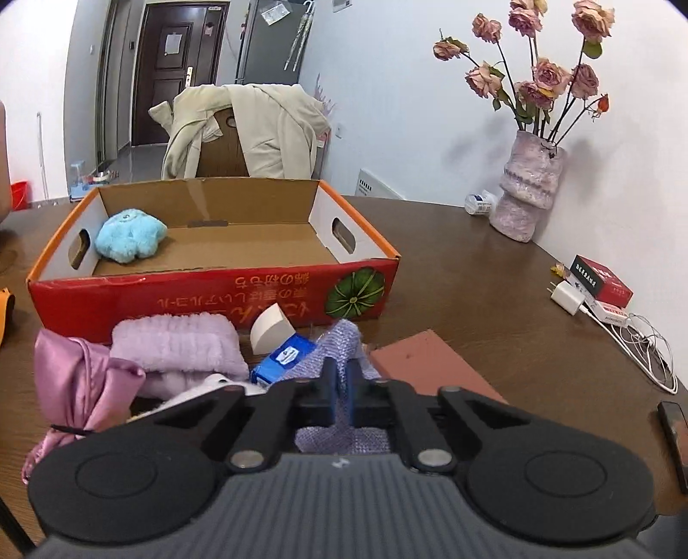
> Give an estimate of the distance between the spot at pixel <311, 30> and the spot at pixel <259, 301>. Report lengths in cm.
285.9 centimeters
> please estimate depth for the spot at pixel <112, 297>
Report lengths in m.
0.194 meters
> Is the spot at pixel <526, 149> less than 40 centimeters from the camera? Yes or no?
No
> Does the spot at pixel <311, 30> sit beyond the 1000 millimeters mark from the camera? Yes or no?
Yes
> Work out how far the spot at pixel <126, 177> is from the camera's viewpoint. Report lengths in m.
2.475 meters
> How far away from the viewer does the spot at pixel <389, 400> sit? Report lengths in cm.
9.1 centimeters
